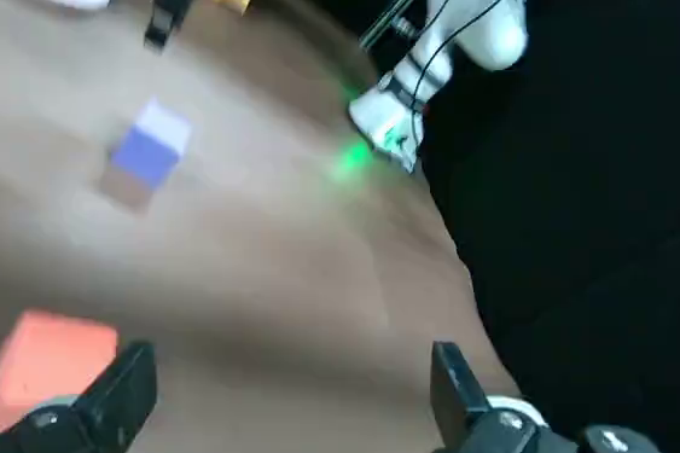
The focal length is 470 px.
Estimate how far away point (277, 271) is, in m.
0.599
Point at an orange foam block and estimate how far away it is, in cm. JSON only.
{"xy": [51, 354], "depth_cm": 30.1}
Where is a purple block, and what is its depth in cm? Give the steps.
Position in the image: (140, 155)
Edges: (121, 144), (168, 173)
Span in pixels = √((168 - 121)² + (173 - 144)²) = 55 px
True span ≈ 5.9 cm
Distance from the camera = focal length × true span / span in pixels = 470 × 5.9 / 55 = 50.4 cm
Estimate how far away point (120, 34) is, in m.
0.702
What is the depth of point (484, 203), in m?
1.016
